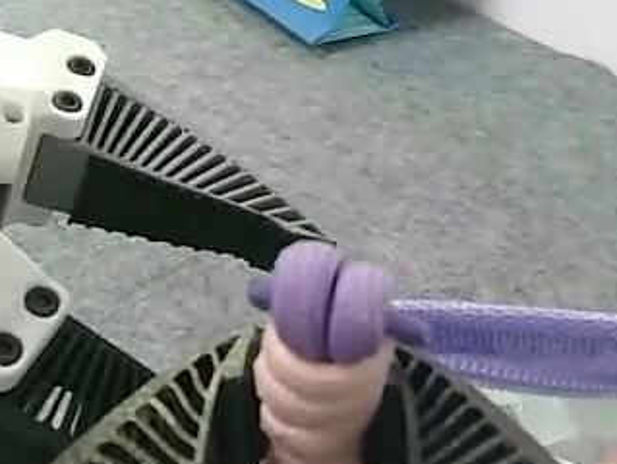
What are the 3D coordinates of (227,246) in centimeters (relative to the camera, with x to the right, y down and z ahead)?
(-1.7, 0.3, 18.6)

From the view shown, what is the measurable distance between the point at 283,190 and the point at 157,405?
1.219 ft

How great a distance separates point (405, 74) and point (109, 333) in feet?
0.936

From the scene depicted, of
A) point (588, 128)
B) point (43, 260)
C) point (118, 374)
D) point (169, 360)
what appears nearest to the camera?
point (118, 374)

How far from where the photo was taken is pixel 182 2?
65.7 centimetres

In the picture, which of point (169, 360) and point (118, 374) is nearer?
point (118, 374)

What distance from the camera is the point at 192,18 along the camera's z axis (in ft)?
2.097

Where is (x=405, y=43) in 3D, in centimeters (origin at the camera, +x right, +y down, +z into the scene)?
(6.9, -13.6, 61.8)

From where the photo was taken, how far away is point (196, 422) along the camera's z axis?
0.105 metres

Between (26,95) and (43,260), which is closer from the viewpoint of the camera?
(26,95)

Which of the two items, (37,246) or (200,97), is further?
(200,97)

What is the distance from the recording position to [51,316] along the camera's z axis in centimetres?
14.9

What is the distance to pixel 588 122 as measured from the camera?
540mm

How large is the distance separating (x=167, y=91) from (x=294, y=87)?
0.264ft

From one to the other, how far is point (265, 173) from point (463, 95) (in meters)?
0.156

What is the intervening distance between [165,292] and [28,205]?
0.239 m

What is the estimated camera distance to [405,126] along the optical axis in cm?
52.9

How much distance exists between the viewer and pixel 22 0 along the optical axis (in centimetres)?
64.9

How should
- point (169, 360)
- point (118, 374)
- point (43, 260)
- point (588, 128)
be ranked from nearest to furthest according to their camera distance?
point (118, 374), point (169, 360), point (43, 260), point (588, 128)

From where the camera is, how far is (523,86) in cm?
57.3

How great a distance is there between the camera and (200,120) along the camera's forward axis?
0.529m

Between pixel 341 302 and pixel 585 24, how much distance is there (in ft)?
1.776

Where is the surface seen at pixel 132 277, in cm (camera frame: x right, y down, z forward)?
(-8.2, 2.1, 41.9)
